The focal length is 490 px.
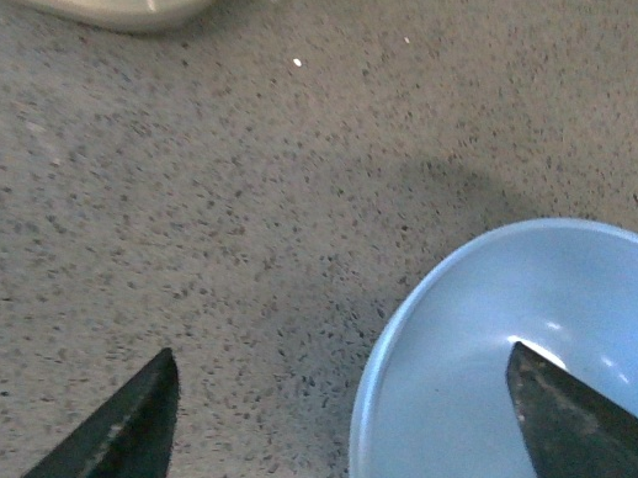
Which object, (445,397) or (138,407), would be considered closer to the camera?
(138,407)

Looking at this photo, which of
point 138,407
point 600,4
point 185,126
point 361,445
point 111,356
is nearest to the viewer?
point 138,407

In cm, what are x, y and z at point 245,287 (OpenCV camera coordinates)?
(-2.6, 1.7, 17.3)

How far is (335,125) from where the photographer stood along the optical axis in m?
0.203

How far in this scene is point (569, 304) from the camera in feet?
0.572

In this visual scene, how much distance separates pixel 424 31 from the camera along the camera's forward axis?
23.1 centimetres

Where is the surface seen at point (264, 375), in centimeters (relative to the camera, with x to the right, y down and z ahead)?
(-1.9, 4.6, 16.5)

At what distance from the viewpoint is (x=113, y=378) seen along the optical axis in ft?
0.499

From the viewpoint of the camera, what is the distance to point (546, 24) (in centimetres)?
25.3

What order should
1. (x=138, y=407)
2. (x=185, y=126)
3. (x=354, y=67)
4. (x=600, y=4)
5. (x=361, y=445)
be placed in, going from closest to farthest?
1. (x=138, y=407)
2. (x=361, y=445)
3. (x=185, y=126)
4. (x=354, y=67)
5. (x=600, y=4)

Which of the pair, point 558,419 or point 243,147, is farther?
point 243,147

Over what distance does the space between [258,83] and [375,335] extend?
0.110 m

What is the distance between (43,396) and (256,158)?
0.110 m

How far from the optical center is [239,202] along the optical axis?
7.17 inches

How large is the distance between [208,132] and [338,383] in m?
0.105

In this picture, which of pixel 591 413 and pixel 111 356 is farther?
pixel 111 356

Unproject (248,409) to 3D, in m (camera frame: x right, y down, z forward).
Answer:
(-0.024, 0.057, 0.160)

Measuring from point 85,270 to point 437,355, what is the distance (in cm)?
12.2

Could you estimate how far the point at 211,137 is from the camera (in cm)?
18.7

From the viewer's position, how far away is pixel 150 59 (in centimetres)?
19.1

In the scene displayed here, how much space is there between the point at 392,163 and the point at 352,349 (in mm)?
78

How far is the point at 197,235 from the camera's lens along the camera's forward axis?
0.174 meters

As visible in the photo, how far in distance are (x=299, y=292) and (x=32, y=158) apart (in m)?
0.105
